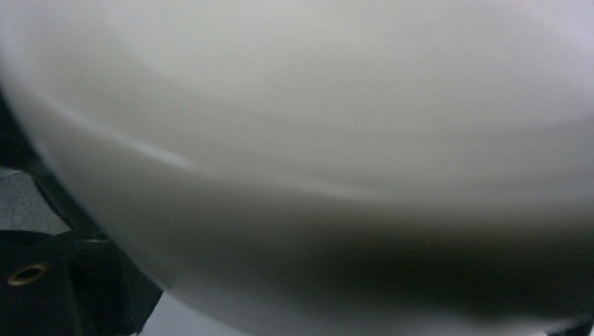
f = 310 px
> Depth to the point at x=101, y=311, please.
Looks like 55 mm.
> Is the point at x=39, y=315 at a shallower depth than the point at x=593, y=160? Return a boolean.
True
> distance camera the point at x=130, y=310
That's 61 mm.
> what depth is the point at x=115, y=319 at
The camera is 58 mm from the point at x=115, y=319.
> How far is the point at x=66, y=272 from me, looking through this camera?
Looks like 51 mm.
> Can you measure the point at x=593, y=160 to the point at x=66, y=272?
That's roughly 258 mm.
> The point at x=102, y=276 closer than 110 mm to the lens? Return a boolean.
True
